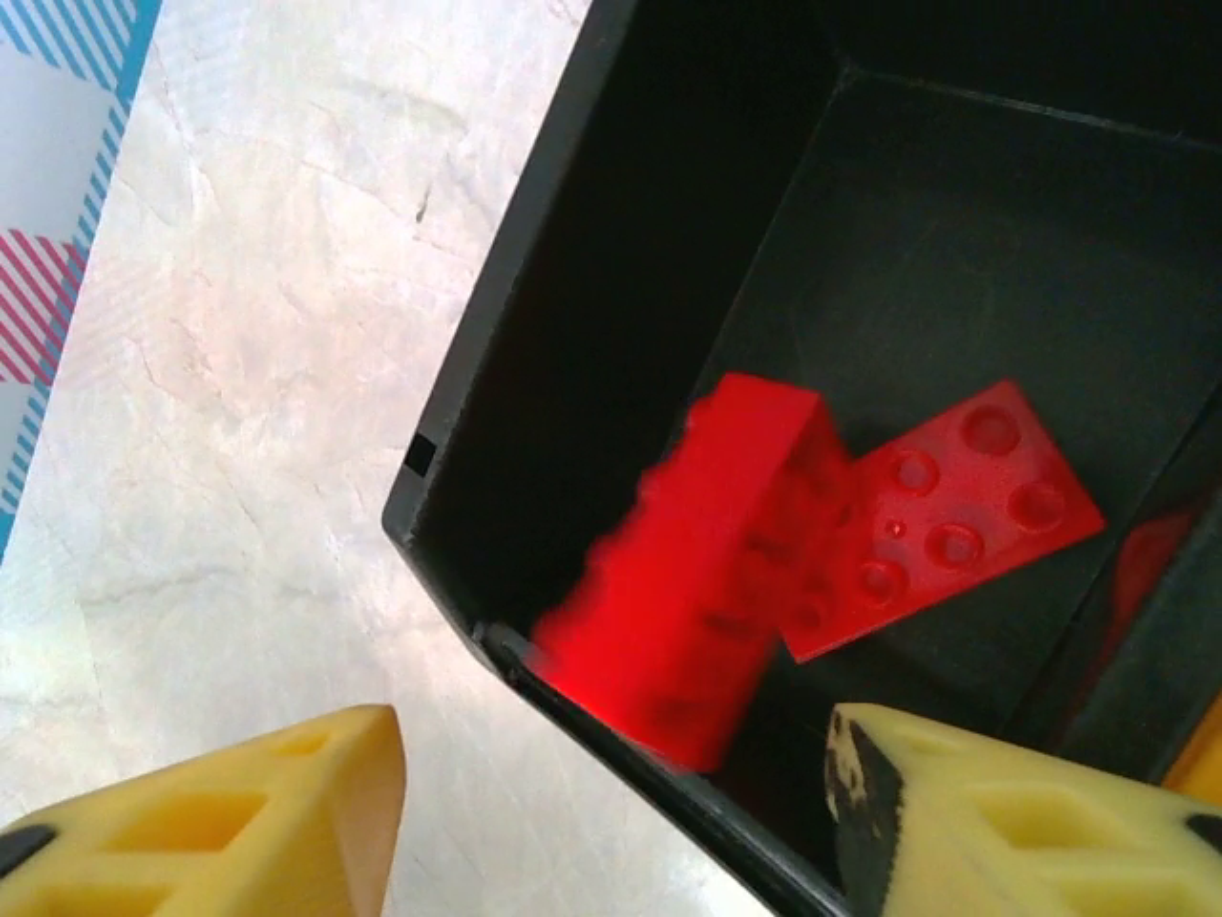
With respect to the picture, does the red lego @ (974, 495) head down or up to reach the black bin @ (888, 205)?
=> up
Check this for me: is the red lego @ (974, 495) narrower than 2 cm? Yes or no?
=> no
